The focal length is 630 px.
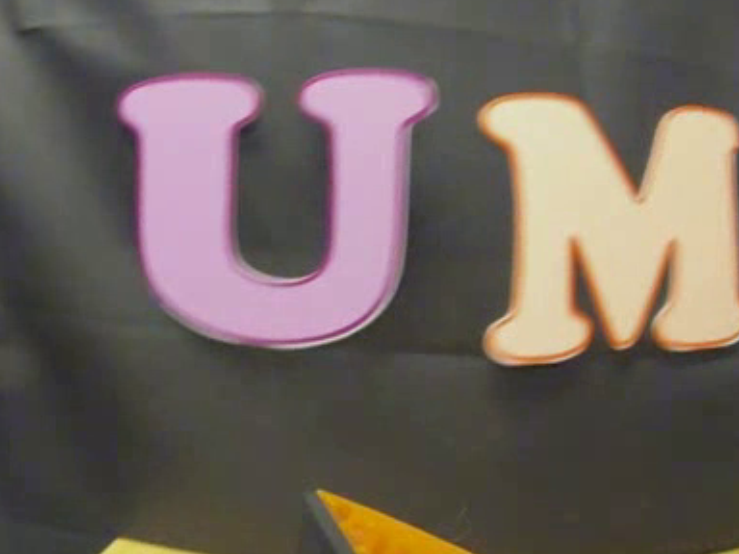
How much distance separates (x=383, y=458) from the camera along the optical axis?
2.042 feet

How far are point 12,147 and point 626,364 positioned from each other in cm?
72.4

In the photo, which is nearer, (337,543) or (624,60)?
(337,543)

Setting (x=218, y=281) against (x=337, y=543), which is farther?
(x=218, y=281)

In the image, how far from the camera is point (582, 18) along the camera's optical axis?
612 millimetres

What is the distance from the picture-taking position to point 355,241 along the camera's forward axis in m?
0.582

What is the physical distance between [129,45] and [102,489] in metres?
0.578

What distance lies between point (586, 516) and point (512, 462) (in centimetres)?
13.8

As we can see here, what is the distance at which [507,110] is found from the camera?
0.590 m

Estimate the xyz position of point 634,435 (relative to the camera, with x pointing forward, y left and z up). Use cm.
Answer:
(63.1, -31.2, -19.6)

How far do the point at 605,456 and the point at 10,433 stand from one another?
2.256 ft

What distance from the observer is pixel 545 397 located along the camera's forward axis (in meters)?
0.619

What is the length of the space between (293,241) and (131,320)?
7.58 inches

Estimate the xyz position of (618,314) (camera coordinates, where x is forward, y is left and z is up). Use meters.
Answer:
(0.615, -0.268, -0.046)

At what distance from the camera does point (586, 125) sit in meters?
0.596

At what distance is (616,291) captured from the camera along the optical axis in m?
0.612

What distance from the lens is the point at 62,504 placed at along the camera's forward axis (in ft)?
2.071

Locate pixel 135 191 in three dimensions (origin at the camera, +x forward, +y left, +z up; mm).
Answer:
(588, 236, 100)

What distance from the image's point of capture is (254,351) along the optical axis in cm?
60.3

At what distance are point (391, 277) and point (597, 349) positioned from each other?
241 mm
